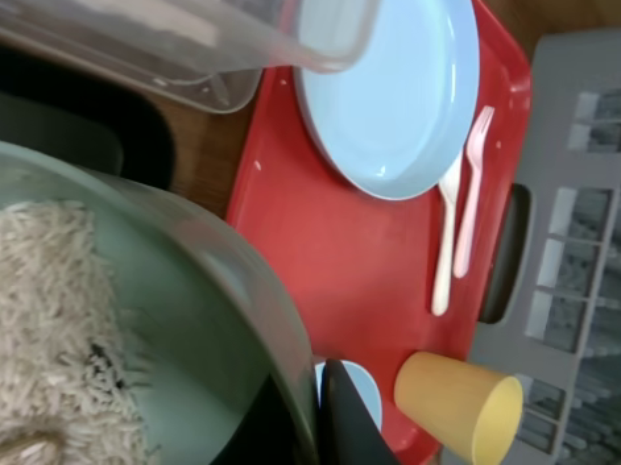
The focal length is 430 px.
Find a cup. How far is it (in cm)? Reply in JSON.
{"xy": [462, 399], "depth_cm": 31.7}
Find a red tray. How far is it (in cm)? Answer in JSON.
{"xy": [344, 243], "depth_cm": 30.6}
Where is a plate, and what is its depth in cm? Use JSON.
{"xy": [388, 109], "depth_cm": 31.0}
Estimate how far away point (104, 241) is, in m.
0.121
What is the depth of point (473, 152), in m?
0.385
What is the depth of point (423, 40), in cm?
32.2
